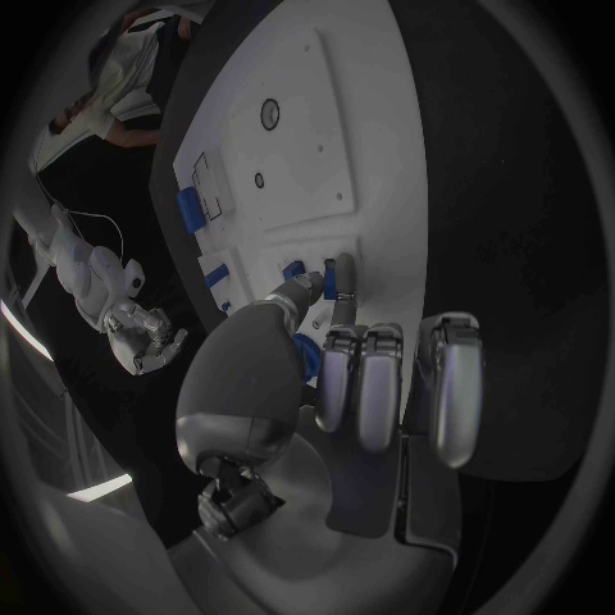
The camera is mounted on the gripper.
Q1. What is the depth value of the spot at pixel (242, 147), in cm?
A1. 13.4

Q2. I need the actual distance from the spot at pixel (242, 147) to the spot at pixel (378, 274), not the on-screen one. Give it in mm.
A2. 156

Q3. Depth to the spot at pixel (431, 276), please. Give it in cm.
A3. 11.0

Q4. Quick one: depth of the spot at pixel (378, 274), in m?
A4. 0.132

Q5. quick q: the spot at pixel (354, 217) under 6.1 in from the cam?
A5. Yes.

